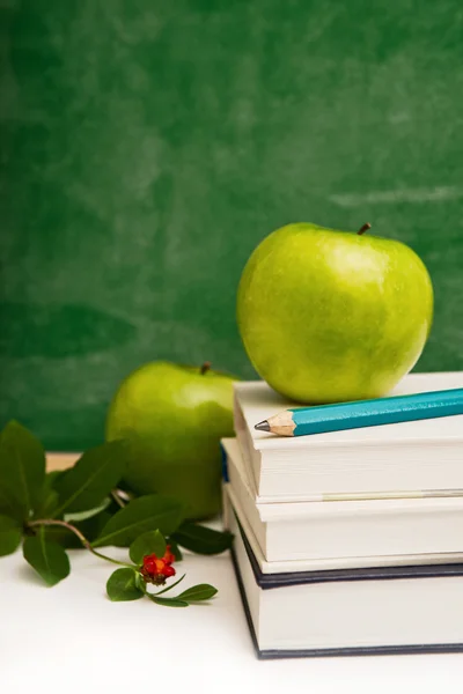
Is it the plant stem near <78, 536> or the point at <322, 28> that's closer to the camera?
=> The plant stem near <78, 536>.
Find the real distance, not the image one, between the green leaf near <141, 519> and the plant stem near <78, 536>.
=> 3.3 centimeters.
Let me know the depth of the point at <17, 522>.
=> 55.2 centimeters.
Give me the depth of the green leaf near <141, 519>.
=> 53.0 centimeters.
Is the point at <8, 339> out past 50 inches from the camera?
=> No.
